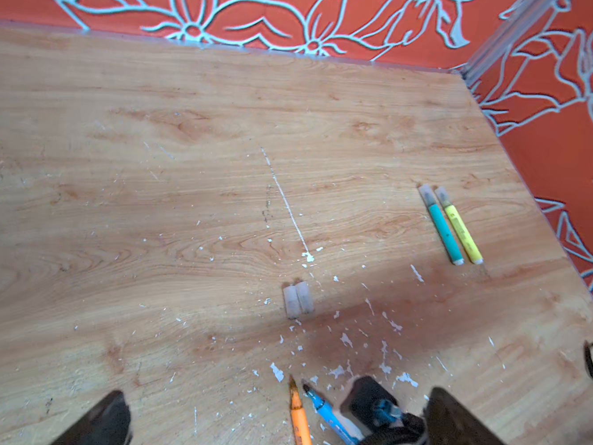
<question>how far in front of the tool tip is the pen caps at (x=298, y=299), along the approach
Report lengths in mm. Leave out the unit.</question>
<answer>232</answer>
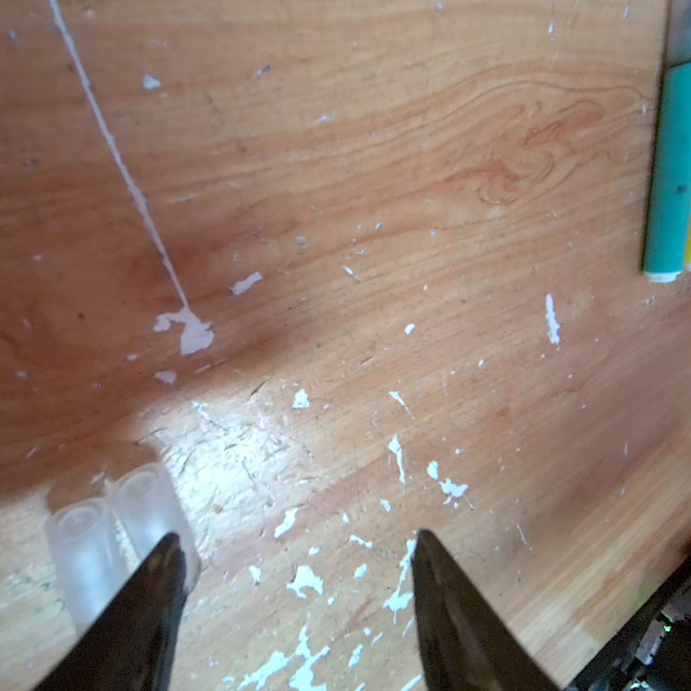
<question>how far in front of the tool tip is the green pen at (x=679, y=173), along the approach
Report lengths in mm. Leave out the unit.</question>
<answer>141</answer>
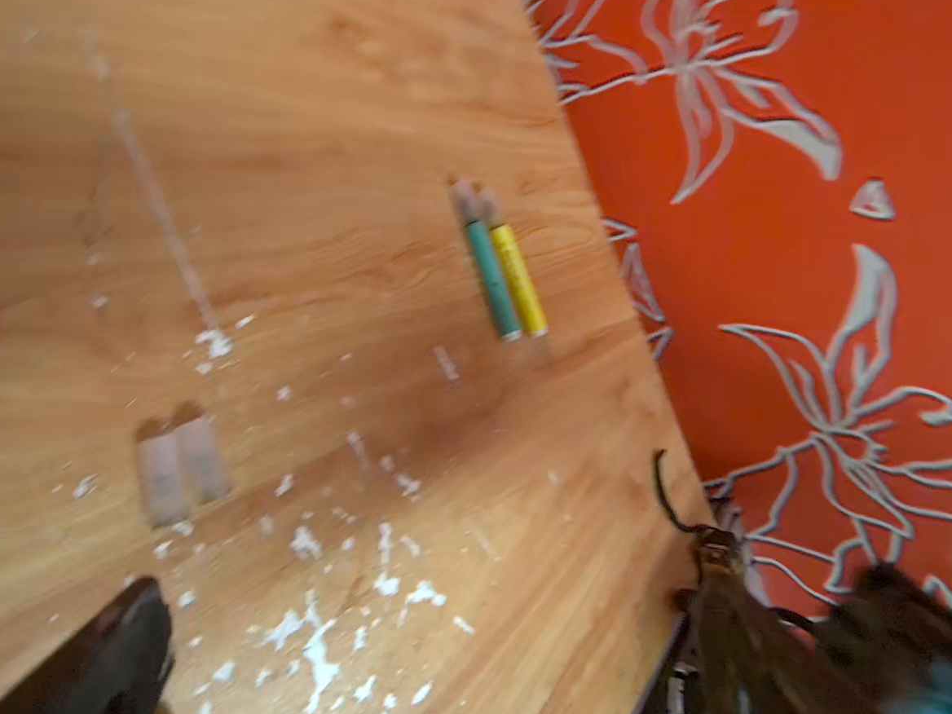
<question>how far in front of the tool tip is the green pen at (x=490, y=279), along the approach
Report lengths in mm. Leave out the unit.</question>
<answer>358</answer>
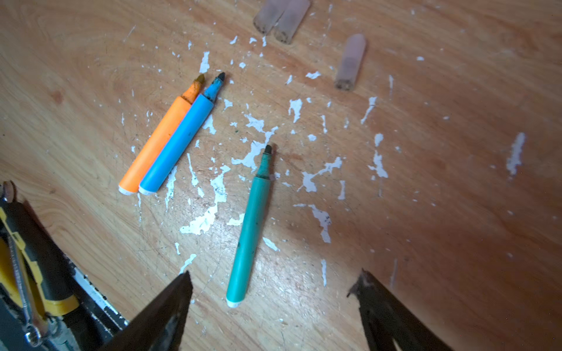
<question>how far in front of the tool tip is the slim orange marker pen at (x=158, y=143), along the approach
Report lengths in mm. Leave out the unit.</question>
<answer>107</answer>
